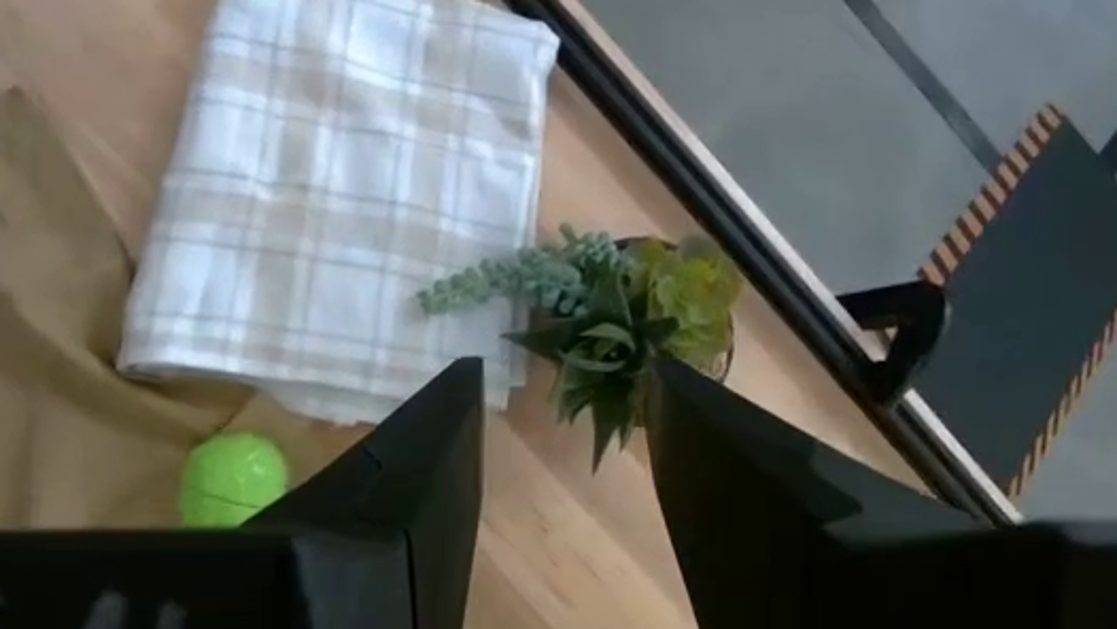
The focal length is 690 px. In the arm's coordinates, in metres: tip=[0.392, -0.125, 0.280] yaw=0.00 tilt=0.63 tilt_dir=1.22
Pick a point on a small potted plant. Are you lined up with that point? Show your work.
Small potted plant: pixel (629, 298)
Spot straight below the gripper: (401, 411)
Offset right in the image: about 0.105 m
Offset up in the image: about 0.055 m
Image right, in the arm's axes = (cos(yaw), sin(yaw)) = (cos(0.00), sin(0.00)) = (1.000, 0.000)
Image up, in the arm's axes = (-sin(yaw), cos(yaw)) = (0.000, 1.000)
Move = offset right * image right + offset up * image up = 0.105 * (1.000, 0.000) + 0.055 * (0.000, 1.000) = (0.105, 0.055) m
Target = tip + move = (0.392, -0.125) + (0.105, 0.055) = (0.497, -0.070) m
Length of the move = sqrt(0.105^2 + 0.055^2) = 0.119 m
Lined up (within 0.02 m)? 0.119 >= 0.02, so no
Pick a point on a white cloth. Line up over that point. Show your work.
White cloth: pixel (351, 179)
Spot straight below the gripper: (401, 411)
Offset right in the image: about -0.034 m
Offset up in the image: about 0.124 m
Image right, in the arm's axes = (cos(yaw), sin(yaw)) = (cos(0.00), sin(0.00)) = (1.000, 0.000)
Image up, in the arm's axes = (-sin(yaw), cos(yaw)) = (0.000, 1.000)
Move = offset right * image right + offset up * image up = -0.034 * (1.000, 0.000) + 0.124 * (0.000, 1.000) = (-0.034, 0.124) m
Target = tip + move = (0.392, -0.125) + (-0.034, 0.124) = (0.358, -0.001) m
Length of the move = sqrt((-0.034)^2 + 0.124^2) = 0.129 m
Lined up to begin with (within 0.02 m)? 0.129 >= 0.02, so no
